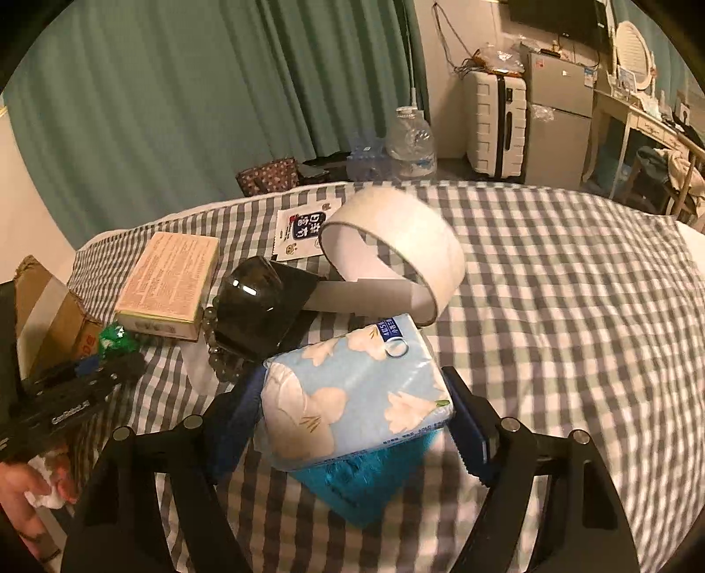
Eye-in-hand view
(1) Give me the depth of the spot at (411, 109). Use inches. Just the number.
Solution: 38.8
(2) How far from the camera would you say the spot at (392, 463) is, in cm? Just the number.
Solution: 11.1
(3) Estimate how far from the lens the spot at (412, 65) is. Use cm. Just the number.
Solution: 111.2
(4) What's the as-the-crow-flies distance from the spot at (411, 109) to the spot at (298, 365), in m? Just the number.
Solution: 1.263
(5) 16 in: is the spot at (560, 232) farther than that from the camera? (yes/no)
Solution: no
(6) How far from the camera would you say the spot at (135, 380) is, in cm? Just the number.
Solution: 17.5
